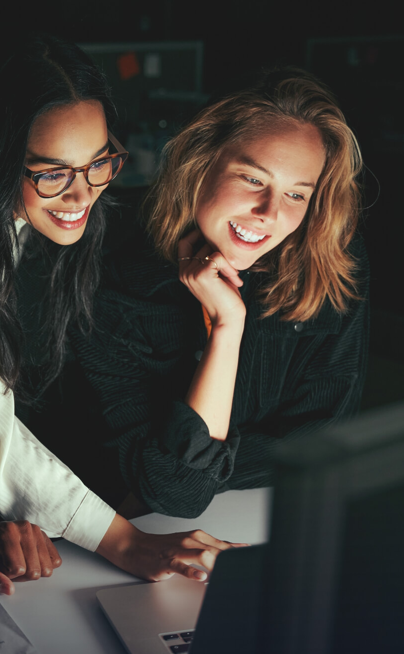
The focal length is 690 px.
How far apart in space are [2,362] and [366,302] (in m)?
0.75

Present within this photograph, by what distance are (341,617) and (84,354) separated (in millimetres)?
944

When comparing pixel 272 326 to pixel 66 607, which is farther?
pixel 272 326

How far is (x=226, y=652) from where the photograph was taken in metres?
0.50

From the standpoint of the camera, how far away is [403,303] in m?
4.07

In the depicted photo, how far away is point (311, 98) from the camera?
4.28ft

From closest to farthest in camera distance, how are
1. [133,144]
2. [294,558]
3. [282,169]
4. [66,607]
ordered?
[294,558], [66,607], [282,169], [133,144]

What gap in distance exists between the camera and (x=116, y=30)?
4.40m

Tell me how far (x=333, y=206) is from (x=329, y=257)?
10cm

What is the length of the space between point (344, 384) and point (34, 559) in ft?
2.27

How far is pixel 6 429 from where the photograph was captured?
1.08 m

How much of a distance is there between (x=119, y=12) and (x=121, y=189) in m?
2.92

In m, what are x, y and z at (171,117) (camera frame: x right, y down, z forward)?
(-0.17, -1.16, 3.79)

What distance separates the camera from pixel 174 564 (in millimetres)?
926

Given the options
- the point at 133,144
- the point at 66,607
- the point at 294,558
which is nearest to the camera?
the point at 294,558

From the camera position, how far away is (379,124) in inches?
163

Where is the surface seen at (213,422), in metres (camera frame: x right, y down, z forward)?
(0.02, 0.17, 1.22)

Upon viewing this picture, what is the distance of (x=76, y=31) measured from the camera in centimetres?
131

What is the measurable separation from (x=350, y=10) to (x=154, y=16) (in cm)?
167

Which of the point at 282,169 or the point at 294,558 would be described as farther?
the point at 282,169

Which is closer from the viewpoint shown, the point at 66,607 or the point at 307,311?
the point at 66,607

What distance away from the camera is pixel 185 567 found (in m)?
0.92

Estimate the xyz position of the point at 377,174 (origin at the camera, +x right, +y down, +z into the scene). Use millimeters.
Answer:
(1080, -940, 4205)
